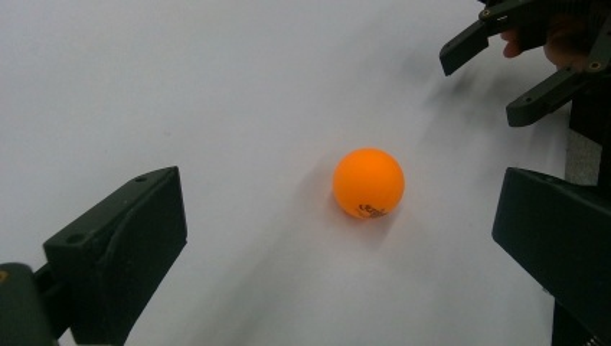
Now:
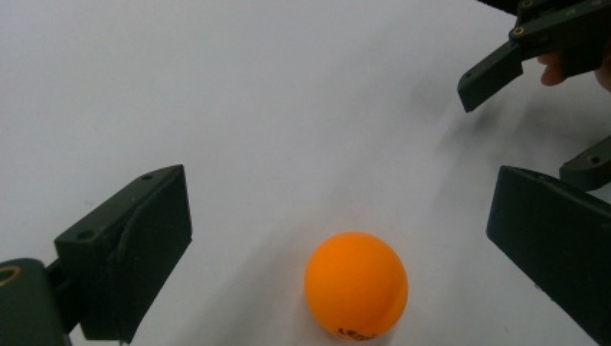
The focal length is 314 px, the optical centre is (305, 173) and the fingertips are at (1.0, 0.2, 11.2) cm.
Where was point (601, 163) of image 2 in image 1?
[532, 101]
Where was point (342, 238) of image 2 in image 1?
[359, 151]
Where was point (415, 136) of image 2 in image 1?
[406, 95]
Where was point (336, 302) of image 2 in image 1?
[358, 186]
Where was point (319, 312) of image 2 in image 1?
[344, 196]
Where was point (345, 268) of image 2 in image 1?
[363, 165]
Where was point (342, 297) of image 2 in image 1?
[362, 183]
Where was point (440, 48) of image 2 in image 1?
[426, 30]
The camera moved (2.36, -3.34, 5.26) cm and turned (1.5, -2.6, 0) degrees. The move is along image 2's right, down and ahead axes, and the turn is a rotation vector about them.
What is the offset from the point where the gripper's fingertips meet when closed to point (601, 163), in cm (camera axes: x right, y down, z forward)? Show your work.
Match in image 1: (532, 101)
Lens distortion: small
With the camera's turn undone = (532, 101) rotated by (-1.5, 2.6, 0) degrees = (553, 107)
Parallax in y = 107 - 163 = -56 px
Pixels from centre = 107 - 173 = -66 px
Depth = (focal length * move down - pixels from centre * move ahead) / parallax = (314 * (-3.34) - (-66) * 5.26) / (-56) = (-1048.76 - (-347.16)) / (-56) = -701.6 / (-56) = 12.5 cm
Right of the camera = (x - centre x) * depth / focal length = (601 - 305) * 12.5 / 314 = 11.8 cm
Down from the camera = (y - centre y) * depth / focal length = (163 - 173) * 12.5 / 314 = -0.4 cm
Offset = (right, down, depth) - fingertips = (11.8, -0.4, 12.5) - (1.0, 0.2, 11.2) = (10.8, -0.6, 1.3) cm
Is that point where the fingertips would close? no
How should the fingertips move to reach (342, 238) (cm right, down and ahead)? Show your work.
Match in image 1: (359, 151)
Lens distortion: small
With the camera's turn undone = (359, 151) rotated by (-1.5, 2.6, 0) degrees = (374, 159)
Parallax in y = 159 - 238 = -79 px
Pixels from centre = 159 - 173 = -14 px
Depth = (focal length * move down - pixels from centre * move ahead) / parallax = (314 * (-3.34) - (-14) * 5.26) / (-79) = (-1048.76 - (-73.64)) / (-79) = -975.12 / (-79) = 12.3 cm
Right of the camera = (x - centre x) * depth / focal length = (342 - 305) * 12.3 / 314 = 1.4 cm
Down from the camera = (y - centre y) * depth / focal length = (238 - 173) * 12.3 / 314 = 2.5 cm
Offset = (right, down, depth) - fingertips = (1.4, 2.5, 12.3) - (1.0, 0.2, 11.2) = (0.4, 2.3, 1.1) cm
Is that point where the fingertips would close? no
